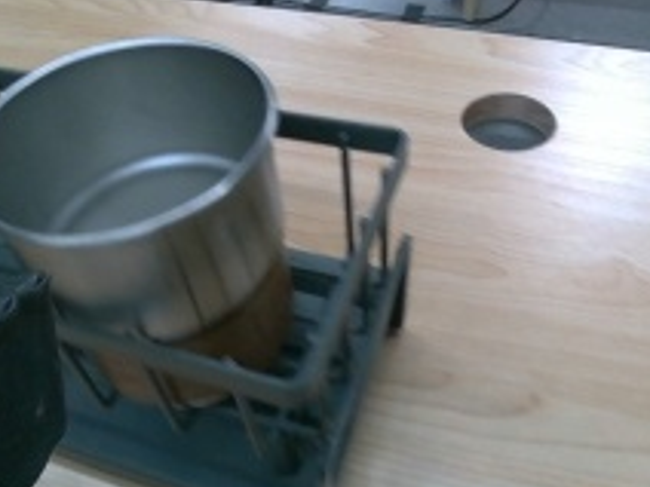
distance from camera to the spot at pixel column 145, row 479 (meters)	0.230
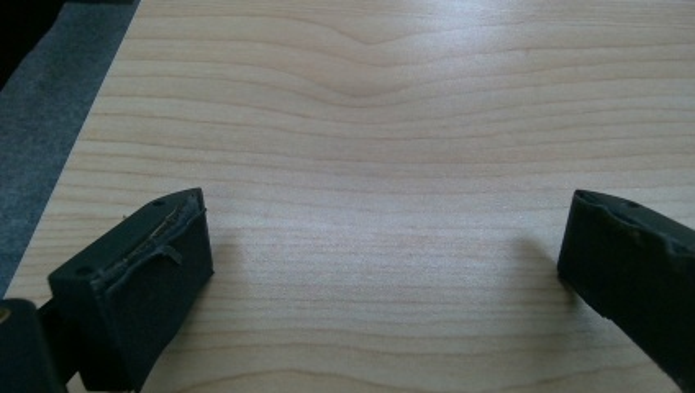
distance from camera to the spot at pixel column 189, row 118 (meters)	0.117
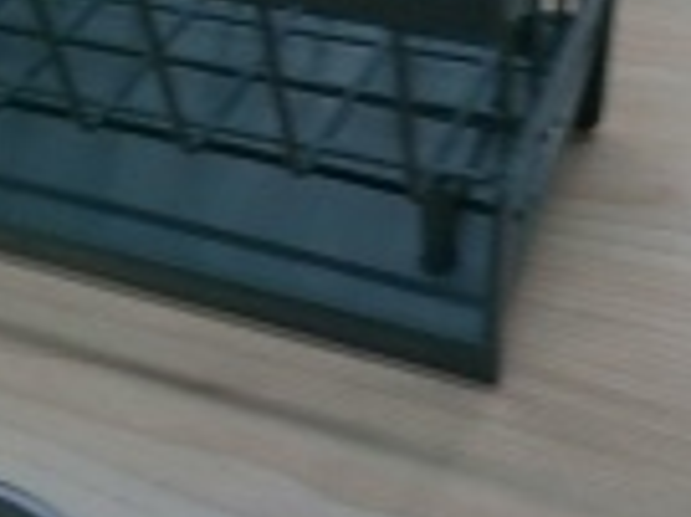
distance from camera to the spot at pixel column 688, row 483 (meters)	0.232
